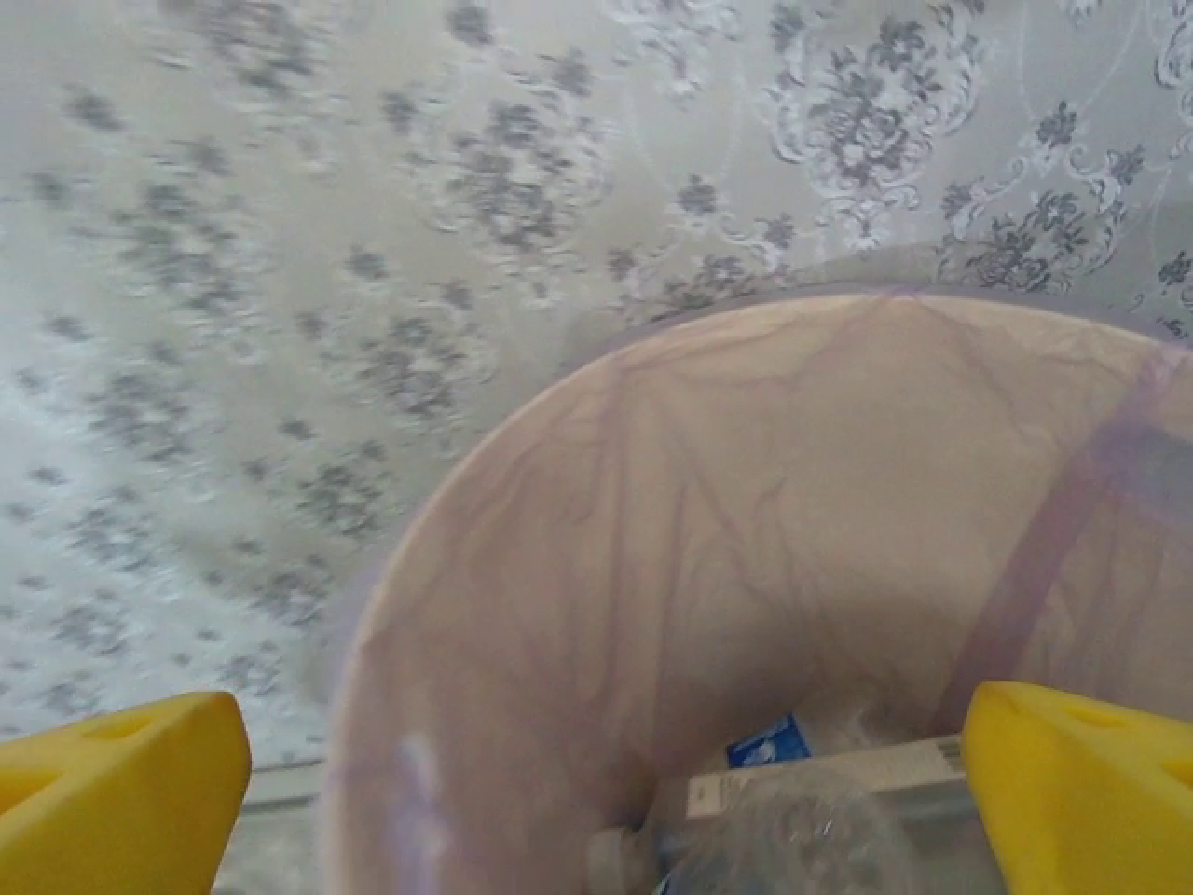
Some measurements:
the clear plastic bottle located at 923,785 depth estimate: 29.9 cm.
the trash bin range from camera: 31.6 cm.
